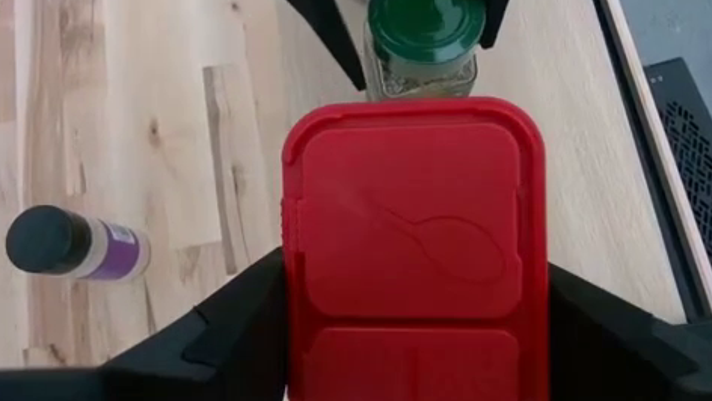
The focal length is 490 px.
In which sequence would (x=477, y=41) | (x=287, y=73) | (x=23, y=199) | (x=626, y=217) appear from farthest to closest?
1. (x=23, y=199)
2. (x=287, y=73)
3. (x=626, y=217)
4. (x=477, y=41)

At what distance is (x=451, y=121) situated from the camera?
86mm

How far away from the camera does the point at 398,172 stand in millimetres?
86

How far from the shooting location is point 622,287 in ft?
0.856

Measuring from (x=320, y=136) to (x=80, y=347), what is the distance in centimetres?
41.5

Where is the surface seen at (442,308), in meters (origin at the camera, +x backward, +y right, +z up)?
(-0.085, 0.015, -0.019)

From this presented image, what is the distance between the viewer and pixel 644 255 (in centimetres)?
26.4

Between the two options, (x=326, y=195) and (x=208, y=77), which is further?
(x=208, y=77)

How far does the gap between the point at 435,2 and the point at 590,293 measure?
5.23 inches

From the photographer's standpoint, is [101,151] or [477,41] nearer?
[477,41]

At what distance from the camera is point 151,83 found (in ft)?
1.503

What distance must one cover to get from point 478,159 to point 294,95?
223 mm

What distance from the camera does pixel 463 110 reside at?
0.086 m

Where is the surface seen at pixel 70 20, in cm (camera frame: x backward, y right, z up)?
(-47.5, -28.0, 17.7)

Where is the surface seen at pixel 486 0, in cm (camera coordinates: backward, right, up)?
(-18.3, 5.0, 7.6)

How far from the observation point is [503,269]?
0.273 feet

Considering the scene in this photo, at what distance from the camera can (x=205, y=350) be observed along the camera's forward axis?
6.3 centimetres

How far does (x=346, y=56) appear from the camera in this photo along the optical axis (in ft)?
0.612

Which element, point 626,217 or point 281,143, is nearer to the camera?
point 626,217

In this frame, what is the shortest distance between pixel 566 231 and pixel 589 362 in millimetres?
209

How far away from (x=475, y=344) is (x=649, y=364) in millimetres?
28

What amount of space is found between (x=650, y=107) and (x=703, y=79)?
1.163 metres

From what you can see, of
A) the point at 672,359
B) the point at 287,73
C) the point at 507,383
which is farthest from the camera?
the point at 287,73
